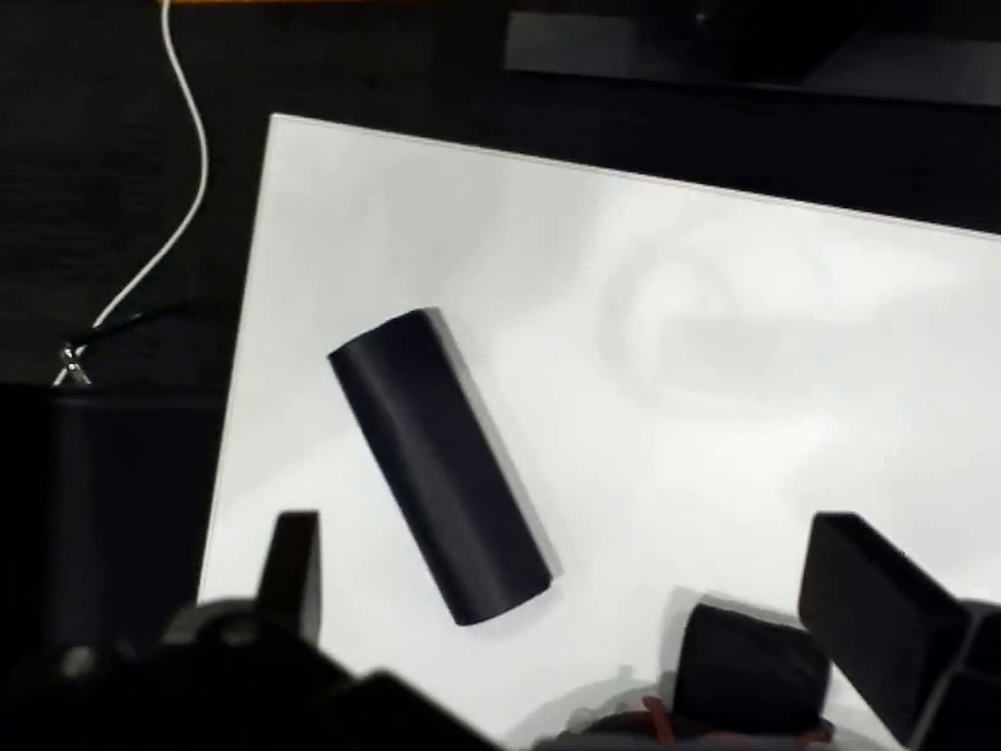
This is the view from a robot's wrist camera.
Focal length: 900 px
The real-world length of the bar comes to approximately 7 inches.
